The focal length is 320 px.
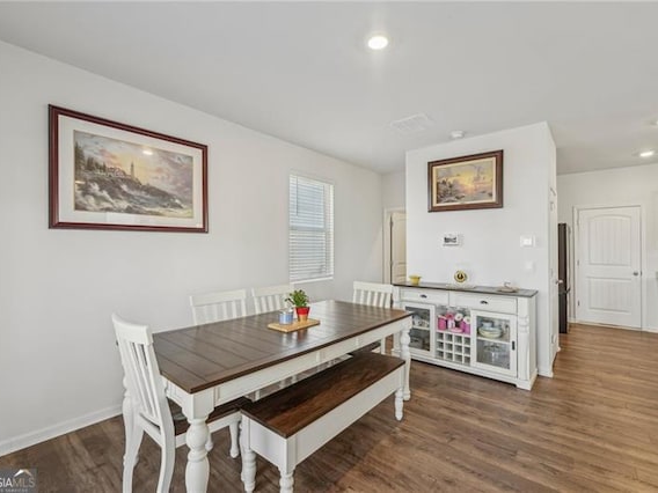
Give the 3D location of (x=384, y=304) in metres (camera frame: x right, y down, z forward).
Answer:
(0.55, 0.58, 3.15)

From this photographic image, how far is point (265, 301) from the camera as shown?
294 cm

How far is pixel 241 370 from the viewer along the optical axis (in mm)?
1484

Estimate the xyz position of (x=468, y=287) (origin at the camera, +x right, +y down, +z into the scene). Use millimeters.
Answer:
(1559, 457, 3508)

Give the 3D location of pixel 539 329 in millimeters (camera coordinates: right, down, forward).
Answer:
(2203, 866, 3279)

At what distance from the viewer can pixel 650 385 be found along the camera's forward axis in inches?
117

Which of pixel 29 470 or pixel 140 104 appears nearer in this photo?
pixel 29 470

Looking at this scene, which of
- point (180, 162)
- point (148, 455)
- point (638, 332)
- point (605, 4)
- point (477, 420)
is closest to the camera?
point (605, 4)

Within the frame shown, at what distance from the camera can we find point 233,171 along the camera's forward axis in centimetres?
339

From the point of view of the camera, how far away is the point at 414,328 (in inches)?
146

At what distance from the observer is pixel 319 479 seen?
1810mm

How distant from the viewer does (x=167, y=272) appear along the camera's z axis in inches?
112

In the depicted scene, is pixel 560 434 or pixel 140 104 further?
pixel 140 104

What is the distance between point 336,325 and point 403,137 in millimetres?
2514

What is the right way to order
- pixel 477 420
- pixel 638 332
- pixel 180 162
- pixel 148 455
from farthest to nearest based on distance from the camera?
pixel 638 332 → pixel 180 162 → pixel 477 420 → pixel 148 455

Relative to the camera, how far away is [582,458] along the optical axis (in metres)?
1.96

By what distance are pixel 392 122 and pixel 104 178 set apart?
264 centimetres

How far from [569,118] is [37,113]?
4.50m

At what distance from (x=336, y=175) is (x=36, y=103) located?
331cm

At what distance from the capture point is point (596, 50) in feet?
6.68

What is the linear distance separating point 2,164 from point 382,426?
3.13 meters

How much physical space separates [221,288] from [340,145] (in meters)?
2.31
